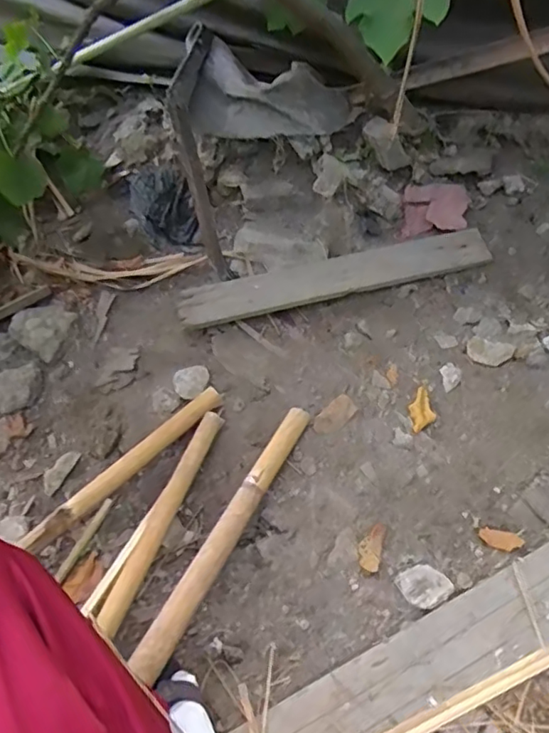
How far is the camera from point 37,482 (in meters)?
0.958

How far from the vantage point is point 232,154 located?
48.75 inches

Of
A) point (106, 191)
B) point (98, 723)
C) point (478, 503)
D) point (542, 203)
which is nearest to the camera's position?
point (98, 723)

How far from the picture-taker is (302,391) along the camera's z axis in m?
0.976

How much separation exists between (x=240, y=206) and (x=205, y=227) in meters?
0.190

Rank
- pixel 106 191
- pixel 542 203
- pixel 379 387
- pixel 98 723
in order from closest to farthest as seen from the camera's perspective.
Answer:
1. pixel 98 723
2. pixel 379 387
3. pixel 542 203
4. pixel 106 191

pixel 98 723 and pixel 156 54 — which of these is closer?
pixel 98 723

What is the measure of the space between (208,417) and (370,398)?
0.275m

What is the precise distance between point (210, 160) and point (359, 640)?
97.5 centimetres

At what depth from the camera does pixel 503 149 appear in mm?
1181

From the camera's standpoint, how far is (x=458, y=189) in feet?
3.821

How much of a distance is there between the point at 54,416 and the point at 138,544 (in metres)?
0.326

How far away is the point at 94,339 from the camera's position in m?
1.090

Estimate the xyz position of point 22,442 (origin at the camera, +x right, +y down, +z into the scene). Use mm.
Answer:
(-441, 133, 994)

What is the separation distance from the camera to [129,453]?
913mm

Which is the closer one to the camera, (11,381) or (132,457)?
(132,457)

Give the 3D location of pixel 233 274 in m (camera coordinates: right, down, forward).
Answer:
(-0.082, -0.185, 1.143)

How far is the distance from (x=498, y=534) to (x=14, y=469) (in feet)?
2.575

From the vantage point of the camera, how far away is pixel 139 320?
112.2 cm

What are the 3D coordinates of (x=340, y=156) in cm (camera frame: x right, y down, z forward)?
(14.2, -44.8, 121.6)

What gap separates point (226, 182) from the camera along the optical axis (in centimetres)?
125.4

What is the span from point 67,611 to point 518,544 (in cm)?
60.0

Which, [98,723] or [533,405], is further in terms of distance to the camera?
[533,405]
